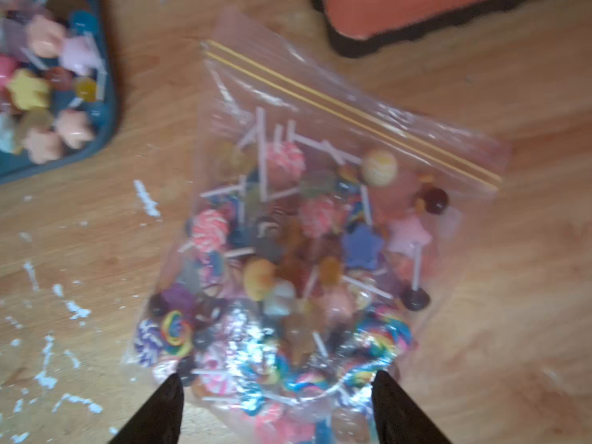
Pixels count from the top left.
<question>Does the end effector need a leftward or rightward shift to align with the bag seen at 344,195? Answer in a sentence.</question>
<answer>With the gripper as reference, the bag seen at 344,195 sits to the right.</answer>
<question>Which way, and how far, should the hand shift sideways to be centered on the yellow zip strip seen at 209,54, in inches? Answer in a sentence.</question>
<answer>I need to move sideways to line up with the yellow zip strip seen at 209,54, and the move is 1.9 in to the left.</answer>
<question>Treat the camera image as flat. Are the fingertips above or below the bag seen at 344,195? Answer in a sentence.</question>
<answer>In the camera image, the fingertips are below the bag seen at 344,195.</answer>
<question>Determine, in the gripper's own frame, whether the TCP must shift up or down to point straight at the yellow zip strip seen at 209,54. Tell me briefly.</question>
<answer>Move up.</answer>
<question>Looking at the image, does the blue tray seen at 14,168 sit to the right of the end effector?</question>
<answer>no</answer>
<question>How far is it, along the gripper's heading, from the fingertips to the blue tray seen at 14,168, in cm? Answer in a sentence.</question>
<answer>The approach depth from the fingertips to the blue tray seen at 14,168 is about 12.7 cm.</answer>
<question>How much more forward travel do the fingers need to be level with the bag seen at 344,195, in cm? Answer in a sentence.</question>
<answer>Along the gripper's pointing direction, the bag seen at 344,195 lies ahead of the fingertips by 9.5 cm.</answer>
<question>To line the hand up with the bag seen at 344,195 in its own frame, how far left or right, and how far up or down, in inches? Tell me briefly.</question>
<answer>Move 1.5 in to the right and 1.3 in up.</answer>
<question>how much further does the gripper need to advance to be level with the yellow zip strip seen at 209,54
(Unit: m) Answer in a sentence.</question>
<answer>Measured along the approach axis, the fingertips are short of the yellow zip strip seen at 209,54 by 0.150 m.</answer>
